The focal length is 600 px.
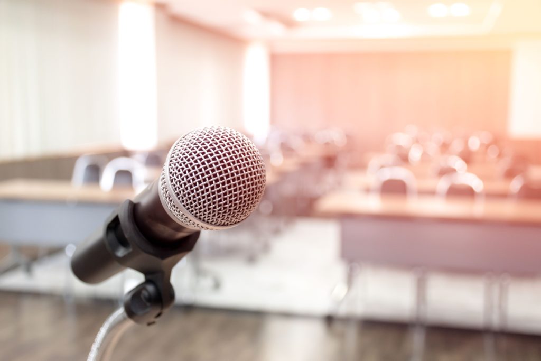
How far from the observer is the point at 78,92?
7039 mm

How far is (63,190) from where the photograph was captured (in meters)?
4.61

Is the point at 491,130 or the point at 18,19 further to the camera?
the point at 491,130

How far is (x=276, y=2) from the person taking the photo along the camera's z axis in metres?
8.27

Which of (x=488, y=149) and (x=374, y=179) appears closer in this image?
(x=374, y=179)

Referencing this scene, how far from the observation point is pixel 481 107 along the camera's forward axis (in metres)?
14.4

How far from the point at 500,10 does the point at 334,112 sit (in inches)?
274

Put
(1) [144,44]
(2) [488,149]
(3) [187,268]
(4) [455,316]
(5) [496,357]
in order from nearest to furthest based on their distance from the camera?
(5) [496,357], (4) [455,316], (3) [187,268], (1) [144,44], (2) [488,149]

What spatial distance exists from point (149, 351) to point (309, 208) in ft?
18.0

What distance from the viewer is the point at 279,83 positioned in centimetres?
1542

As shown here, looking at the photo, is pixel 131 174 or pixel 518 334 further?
pixel 131 174

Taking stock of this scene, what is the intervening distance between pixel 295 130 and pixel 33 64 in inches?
380

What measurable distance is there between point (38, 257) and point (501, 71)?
11.9 m

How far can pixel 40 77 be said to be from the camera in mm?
6281

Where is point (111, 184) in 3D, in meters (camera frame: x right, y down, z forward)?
(-1.44, 0.03, 5.40)

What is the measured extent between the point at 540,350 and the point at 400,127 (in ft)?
38.2

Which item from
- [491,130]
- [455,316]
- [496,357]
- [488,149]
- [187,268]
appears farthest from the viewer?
[491,130]

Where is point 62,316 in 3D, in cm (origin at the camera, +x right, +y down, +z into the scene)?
(-145, 94, 415)

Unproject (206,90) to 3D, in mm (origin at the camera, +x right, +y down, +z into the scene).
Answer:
(-1195, -1681, 11094)

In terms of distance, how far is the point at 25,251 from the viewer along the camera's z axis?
18.8 feet

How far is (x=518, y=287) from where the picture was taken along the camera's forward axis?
497 centimetres

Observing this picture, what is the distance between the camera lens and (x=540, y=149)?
11.5 m

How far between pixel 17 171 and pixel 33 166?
289mm
